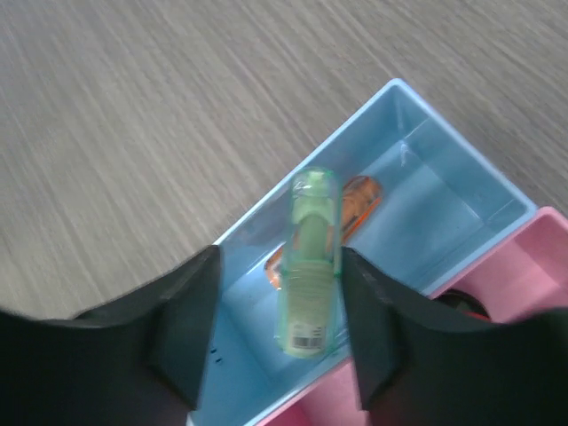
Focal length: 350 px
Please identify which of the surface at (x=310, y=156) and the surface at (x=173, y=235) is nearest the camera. surface at (x=310, y=156)
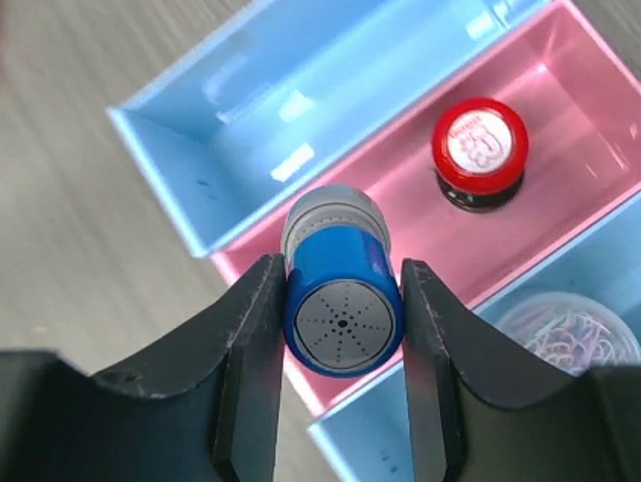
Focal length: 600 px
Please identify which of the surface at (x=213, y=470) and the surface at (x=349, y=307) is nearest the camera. surface at (x=213, y=470)
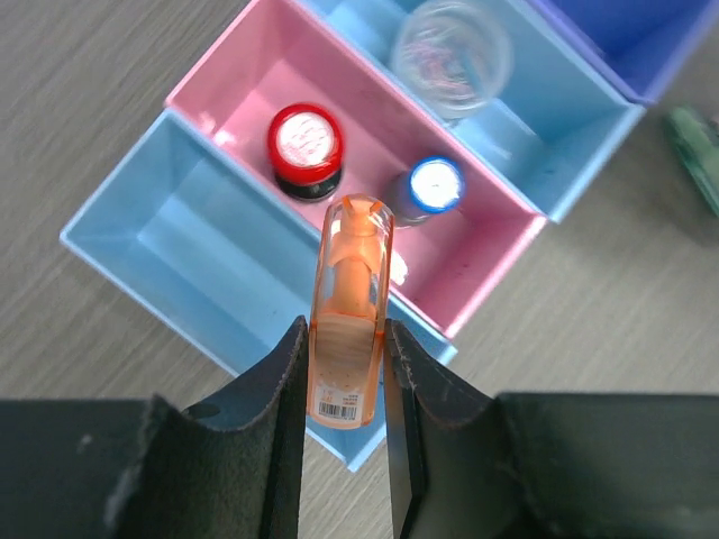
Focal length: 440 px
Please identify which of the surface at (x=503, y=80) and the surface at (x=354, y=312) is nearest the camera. surface at (x=354, y=312)
